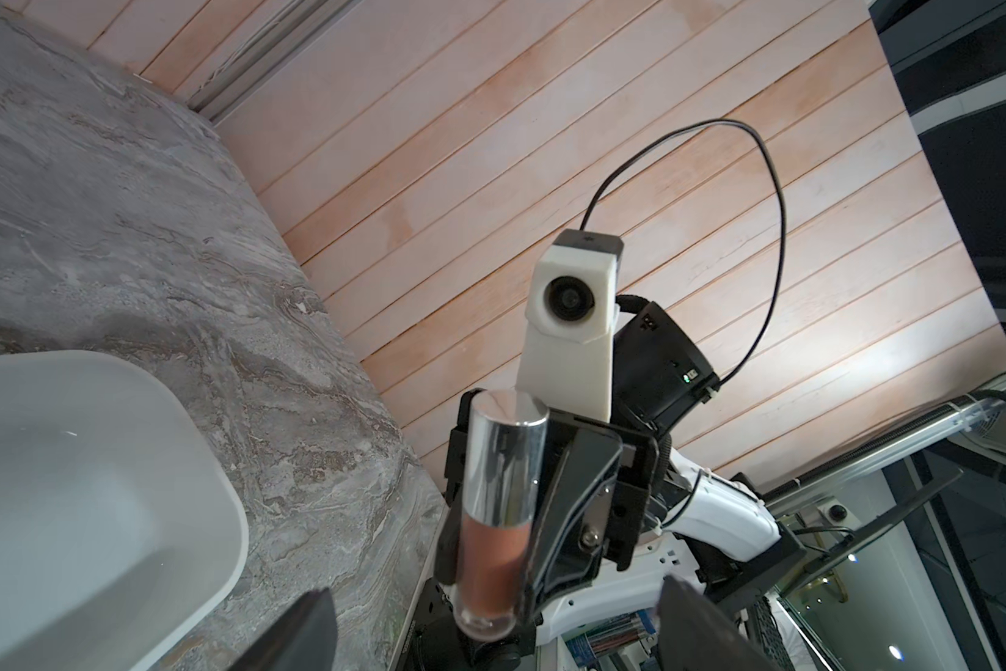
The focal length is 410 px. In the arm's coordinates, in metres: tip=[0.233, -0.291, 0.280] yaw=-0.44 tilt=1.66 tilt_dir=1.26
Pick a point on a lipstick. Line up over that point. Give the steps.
Lipstick: at (495, 520)
Spot straight below the gripper: below the picture
Gap right in the picture ~ 0.000 m
Gap up in the picture ~ 0.028 m
Picture right, in the arm's axes = (cos(yaw), sin(yaw)) = (cos(-0.44), sin(-0.44)) = (0.905, -0.426)
Picture up, in the arm's axes = (-sin(yaw), cos(yaw)) = (0.426, 0.905)
Move = gap right * picture right + gap up * picture up = 0.000 * (0.905, -0.426) + 0.028 * (0.426, 0.905) = (0.012, 0.025) m
Target = tip + move = (0.233, -0.291) + (0.012, 0.025) = (0.245, -0.266) m
Length of the move = sqrt(0.012**2 + 0.025**2) = 0.028 m
Lined up before the move (within 0.02 m)? 0.028 >= 0.02, so no
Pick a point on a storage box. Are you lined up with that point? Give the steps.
Storage box: at (79, 502)
Spot straight below the gripper: below the picture
Gap right in the picture ~ -0.086 m
Gap up in the picture ~ 0.144 m
Picture right, in the arm's axes = (cos(yaw), sin(yaw)) = (cos(-0.44), sin(-0.44)) = (0.905, -0.426)
Picture up, in the arm's axes = (-sin(yaw), cos(yaw)) = (0.426, 0.905)
Move = gap right * picture right + gap up * picture up = -0.086 * (0.905, -0.426) + 0.144 * (0.426, 0.905) = (-0.016, 0.167) m
Target = tip + move = (0.233, -0.291) + (-0.016, 0.167) = (0.217, -0.124) m
Length of the move = sqrt((-0.016)**2 + 0.167**2) = 0.168 m
Lined up (within 0.02 m)? 0.168 >= 0.02, so no
